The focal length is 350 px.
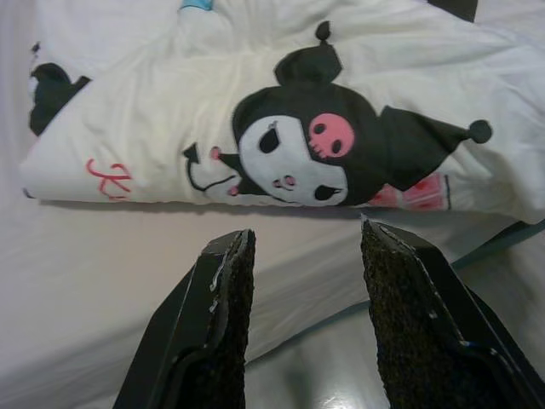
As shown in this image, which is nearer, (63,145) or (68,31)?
(63,145)

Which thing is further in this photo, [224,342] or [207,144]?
[207,144]

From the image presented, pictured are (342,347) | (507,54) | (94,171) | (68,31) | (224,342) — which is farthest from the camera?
(342,347)

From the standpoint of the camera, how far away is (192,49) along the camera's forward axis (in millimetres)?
379

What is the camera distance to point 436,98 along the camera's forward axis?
280mm

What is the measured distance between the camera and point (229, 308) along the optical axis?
73 millimetres

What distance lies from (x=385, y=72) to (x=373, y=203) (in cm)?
11.4

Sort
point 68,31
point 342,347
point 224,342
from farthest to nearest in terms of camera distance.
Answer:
point 342,347, point 68,31, point 224,342

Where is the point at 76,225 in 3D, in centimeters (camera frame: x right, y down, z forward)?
(-22.9, 2.3, 40.2)

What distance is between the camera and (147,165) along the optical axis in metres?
0.337

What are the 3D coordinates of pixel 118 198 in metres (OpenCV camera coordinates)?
(-0.166, -0.007, 0.372)

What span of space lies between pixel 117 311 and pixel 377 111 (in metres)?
0.320

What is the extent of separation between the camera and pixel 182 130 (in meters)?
0.332

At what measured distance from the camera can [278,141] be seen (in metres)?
0.302

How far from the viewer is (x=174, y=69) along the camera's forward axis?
368 millimetres

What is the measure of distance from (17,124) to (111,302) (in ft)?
1.041

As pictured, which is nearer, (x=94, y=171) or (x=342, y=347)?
(x=94, y=171)

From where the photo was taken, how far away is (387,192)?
301 mm

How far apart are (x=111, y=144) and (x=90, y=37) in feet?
0.808

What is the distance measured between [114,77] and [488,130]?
1.218 feet

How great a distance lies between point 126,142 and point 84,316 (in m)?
0.185

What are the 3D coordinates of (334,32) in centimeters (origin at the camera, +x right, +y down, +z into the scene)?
(5.8, -16.5, 33.0)

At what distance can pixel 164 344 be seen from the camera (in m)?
0.063
